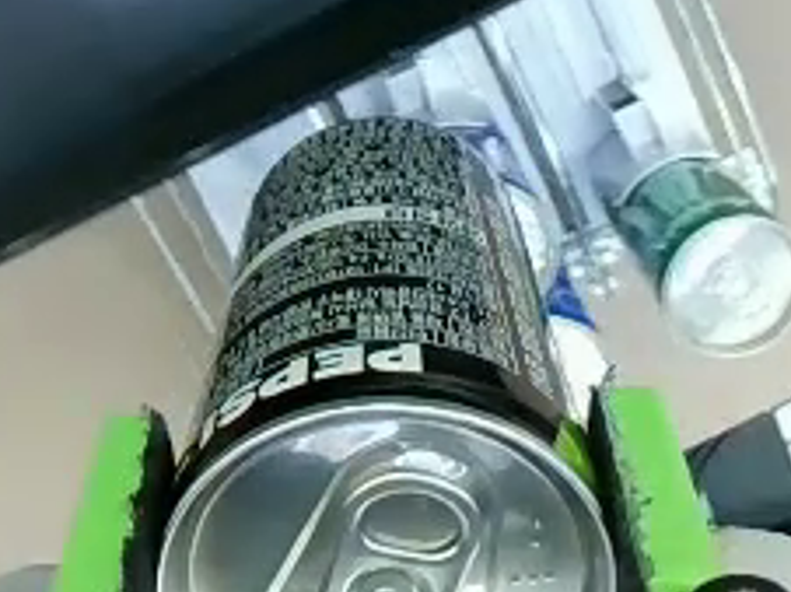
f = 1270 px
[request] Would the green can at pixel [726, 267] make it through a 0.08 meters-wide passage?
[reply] Yes.
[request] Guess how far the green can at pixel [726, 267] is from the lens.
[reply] Close to 0.414 meters.
